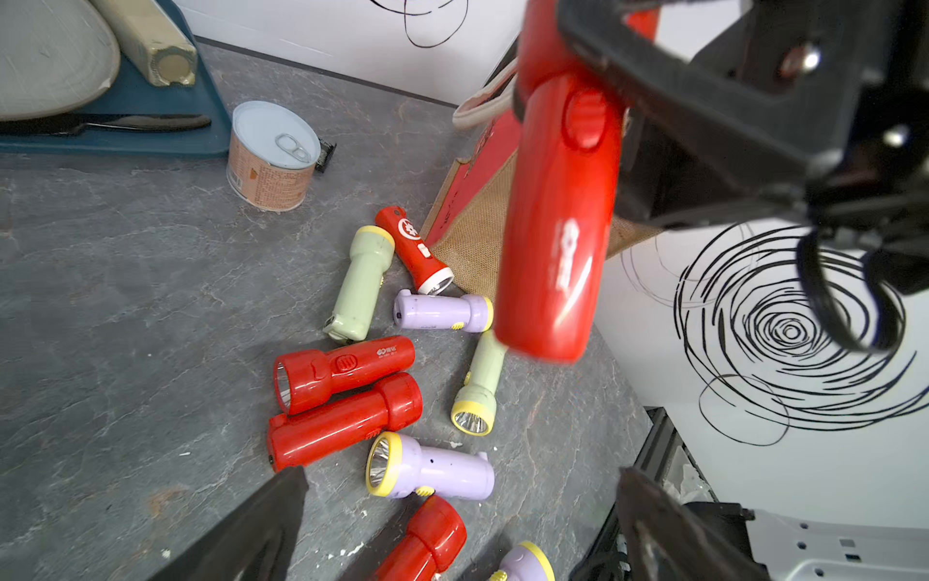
[INFO] jaw tip to the white-lidded tin located at (276,144) distance: 13.0 inches
[INFO] the red flashlight located at (314,374) lateral position vs fingertips: left: 4.5 inches
[INFO] the red flashlight located at (314,374) distance along gripper axis: 5.4 inches
[INFO] fingertip-to-pale green flashlight located at (346,328) lateral offset: left: 4.1 inches
[INFO] depth of the pale green flashlight located at (346,328): 11.8 inches
